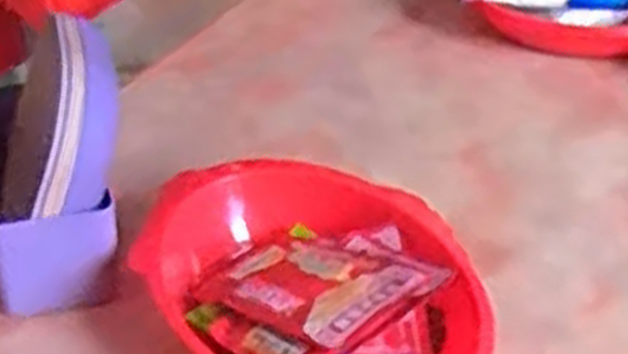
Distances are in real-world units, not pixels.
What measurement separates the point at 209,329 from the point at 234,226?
74mm

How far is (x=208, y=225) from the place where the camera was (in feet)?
1.850

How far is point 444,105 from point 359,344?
299mm

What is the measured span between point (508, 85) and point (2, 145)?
0.350m

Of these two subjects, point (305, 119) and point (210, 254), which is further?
point (305, 119)

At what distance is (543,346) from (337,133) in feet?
0.754

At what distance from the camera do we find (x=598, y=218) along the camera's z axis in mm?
632

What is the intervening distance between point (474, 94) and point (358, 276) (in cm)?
27.5

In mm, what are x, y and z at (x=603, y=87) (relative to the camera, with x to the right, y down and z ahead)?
(196, -62, 750)

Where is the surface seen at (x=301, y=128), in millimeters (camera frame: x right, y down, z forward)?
(-9, -32, 724)

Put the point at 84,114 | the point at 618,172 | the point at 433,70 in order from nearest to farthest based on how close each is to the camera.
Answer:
the point at 84,114 → the point at 618,172 → the point at 433,70

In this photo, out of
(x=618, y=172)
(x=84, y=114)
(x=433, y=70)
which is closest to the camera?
(x=84, y=114)

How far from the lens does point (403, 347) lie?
0.494 meters

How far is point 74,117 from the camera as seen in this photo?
1.689ft

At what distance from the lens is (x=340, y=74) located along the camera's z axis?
0.778 meters

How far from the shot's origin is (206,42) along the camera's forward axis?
82.0 centimetres

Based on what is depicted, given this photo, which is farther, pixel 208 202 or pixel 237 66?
pixel 237 66

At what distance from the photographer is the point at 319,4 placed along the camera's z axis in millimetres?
876

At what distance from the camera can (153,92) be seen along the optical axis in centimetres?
74.6

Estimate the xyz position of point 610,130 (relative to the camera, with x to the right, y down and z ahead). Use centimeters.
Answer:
(18.9, -3.0, 70.6)

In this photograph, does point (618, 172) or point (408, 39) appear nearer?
point (618, 172)

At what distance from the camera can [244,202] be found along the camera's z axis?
57.0 cm

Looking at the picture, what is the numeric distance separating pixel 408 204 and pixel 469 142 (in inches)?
6.07
